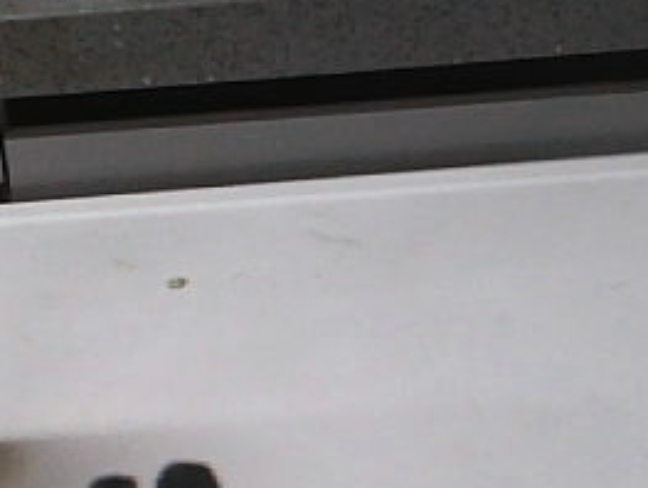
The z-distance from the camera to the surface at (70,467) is 402 millimetres.
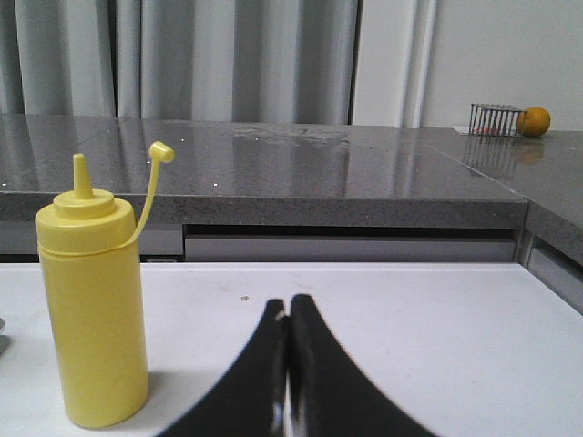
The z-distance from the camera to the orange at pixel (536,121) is 1039 millimetres.
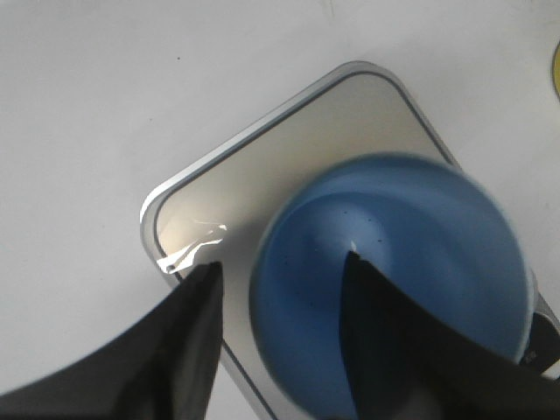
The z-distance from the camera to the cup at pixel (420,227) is 154 millimetres.
